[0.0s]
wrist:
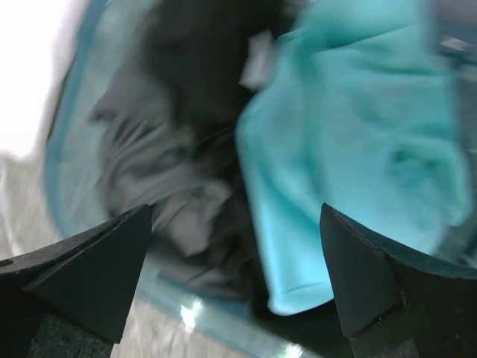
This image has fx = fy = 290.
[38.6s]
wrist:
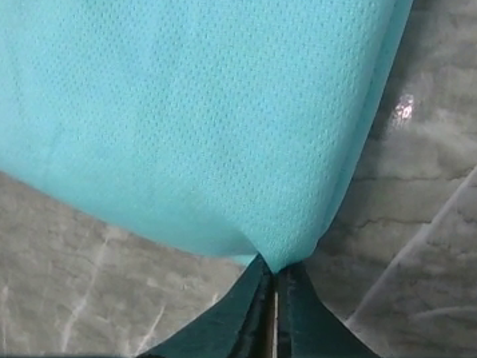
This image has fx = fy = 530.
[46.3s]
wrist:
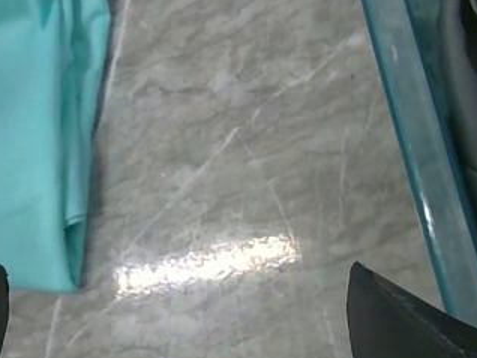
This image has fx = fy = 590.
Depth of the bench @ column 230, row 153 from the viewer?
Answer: It's about 0.305 meters away.
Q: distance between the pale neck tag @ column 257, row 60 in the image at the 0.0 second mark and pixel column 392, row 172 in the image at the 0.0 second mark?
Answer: Looks like 0.122 meters.
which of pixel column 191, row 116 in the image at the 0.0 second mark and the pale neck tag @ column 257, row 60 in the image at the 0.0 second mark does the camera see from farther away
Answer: I'd go with pixel column 191, row 116 in the image at the 0.0 second mark.
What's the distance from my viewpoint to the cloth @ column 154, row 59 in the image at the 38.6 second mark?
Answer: Somewhere near 0.131 meters.
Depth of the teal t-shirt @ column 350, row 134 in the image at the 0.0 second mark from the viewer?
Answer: It's 0.196 meters away.
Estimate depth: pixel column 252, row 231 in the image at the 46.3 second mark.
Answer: About 0.292 meters.
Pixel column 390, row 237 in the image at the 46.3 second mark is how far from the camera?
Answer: It's 0.269 meters away.
